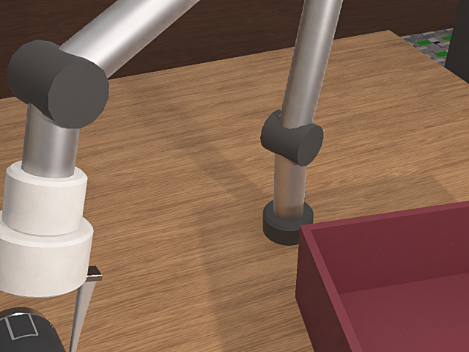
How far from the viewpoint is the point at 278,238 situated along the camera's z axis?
735 mm

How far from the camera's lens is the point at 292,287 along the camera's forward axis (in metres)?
0.686

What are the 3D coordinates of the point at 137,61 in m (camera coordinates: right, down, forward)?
(-0.497, -0.583, 2.792)

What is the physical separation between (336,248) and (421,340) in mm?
141

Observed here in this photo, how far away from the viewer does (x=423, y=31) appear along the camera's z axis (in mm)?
3225

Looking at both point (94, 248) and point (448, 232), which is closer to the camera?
point (448, 232)

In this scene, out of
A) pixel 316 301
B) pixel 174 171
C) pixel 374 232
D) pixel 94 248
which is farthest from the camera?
pixel 174 171

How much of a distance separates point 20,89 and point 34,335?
218 mm

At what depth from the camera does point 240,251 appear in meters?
0.737

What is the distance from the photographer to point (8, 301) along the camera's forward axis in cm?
67.7

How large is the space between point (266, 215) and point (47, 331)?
336 millimetres

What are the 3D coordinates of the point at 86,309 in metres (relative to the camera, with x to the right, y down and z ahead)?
(-0.134, 0.120, 0.493)

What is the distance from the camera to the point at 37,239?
0.419 metres

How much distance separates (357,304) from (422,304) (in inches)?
3.03

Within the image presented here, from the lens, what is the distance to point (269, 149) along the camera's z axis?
26.63 inches

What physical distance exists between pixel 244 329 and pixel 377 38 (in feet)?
2.848

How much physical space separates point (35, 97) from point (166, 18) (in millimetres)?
122

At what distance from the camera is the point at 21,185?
410 millimetres

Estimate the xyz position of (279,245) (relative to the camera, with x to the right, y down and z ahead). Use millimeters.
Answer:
(61, 94, 744)

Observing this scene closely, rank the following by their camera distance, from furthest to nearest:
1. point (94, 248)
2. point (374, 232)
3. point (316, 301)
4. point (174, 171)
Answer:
point (174, 171), point (94, 248), point (374, 232), point (316, 301)

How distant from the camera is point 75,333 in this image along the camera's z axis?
49.7cm

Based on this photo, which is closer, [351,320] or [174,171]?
[351,320]

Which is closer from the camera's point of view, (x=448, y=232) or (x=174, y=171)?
(x=448, y=232)
